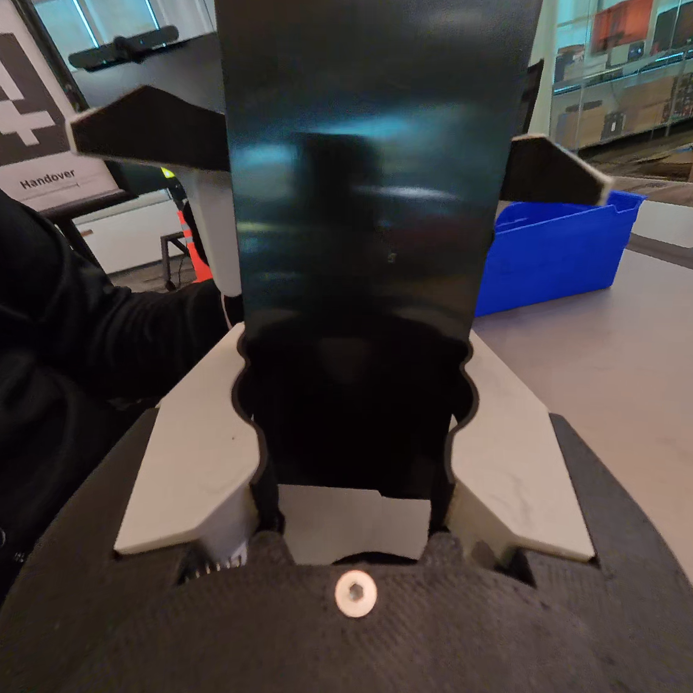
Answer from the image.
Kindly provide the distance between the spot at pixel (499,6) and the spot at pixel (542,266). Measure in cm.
My estimate is 37 cm.

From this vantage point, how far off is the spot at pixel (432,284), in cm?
Close to 10 cm.

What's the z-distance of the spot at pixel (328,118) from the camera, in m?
The depth is 0.08 m.

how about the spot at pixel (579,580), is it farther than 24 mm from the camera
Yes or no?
yes

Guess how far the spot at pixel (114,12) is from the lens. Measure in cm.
385 cm.

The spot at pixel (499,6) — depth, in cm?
About 8 cm.

